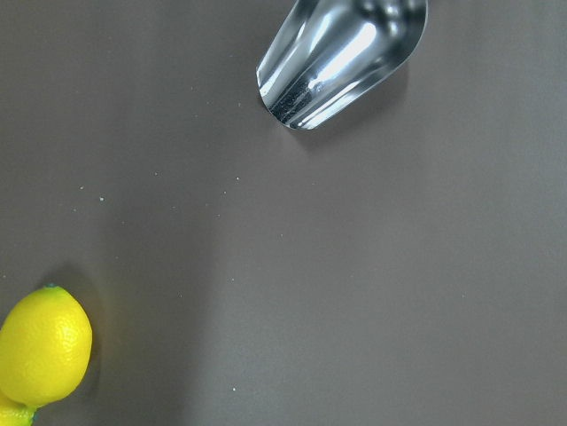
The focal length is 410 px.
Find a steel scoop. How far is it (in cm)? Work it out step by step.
Position in the image: (335, 48)
Edge pixels: (260, 64), (401, 64)
Span in the image = 401 - 260 = 141 px
Physical span ~ 11.3 cm
Distance from the camera = focal length * physical span / span in the image = 410 * 11.3 / 141 = 32.9 cm
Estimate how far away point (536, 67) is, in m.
0.354
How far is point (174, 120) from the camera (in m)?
0.353
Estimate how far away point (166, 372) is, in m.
0.354
